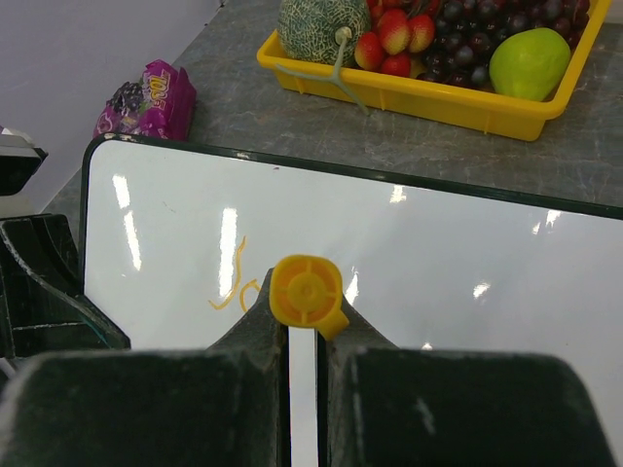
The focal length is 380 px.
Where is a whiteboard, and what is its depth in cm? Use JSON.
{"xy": [444, 269], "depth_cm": 20.0}
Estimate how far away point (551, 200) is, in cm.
18.0
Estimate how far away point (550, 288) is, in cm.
18.5
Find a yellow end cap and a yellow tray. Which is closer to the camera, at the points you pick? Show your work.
Yellow end cap: pixel (306, 282), depth ≈ 8.3 cm
Yellow tray: pixel (490, 112), depth ≈ 38.7 cm
Depths: 8.3 < 38.7
Closer to the camera: yellow end cap
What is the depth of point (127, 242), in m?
0.259
